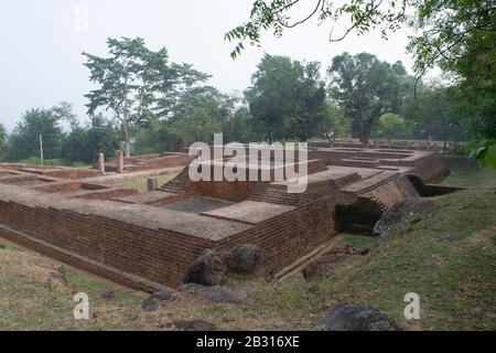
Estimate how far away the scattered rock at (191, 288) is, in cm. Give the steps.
Endpoints: (178, 287), (205, 287)
True size ~ 29.2 cm
Size in pixels = 205 - 178 = 27 px
Focal length ~ 390 px
Distance from the camera = focal length * true size / size in pixels = 390 * 29.2 / 27 = 421.8 cm
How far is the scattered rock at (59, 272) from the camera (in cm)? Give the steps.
Endpoints: (63, 264), (63, 283)
True size ~ 29.1 cm
Size in pixels = 283 - 264 = 19 px
Distance from the camera = focal length * true size / size in pixels = 390 * 29.1 / 19 = 597.3 cm
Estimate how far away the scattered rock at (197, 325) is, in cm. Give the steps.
Endpoints: (173, 324), (215, 325)
True size ~ 30.7 cm
Size in pixels = sqrt((215 - 173)**2 + (325 - 324)**2) = 42 px
Distance from the camera = focal length * true size / size in pixels = 390 * 30.7 / 42 = 285.1 cm
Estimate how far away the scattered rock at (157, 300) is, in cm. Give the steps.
Endpoints: (142, 309), (172, 291)
True size ~ 34.0 cm
Size in pixels = sqrt((172 - 142)**2 + (309 - 291)**2) = 35 px
Distance from the camera = focal length * true size / size in pixels = 390 * 34.0 / 35 = 378.9 cm
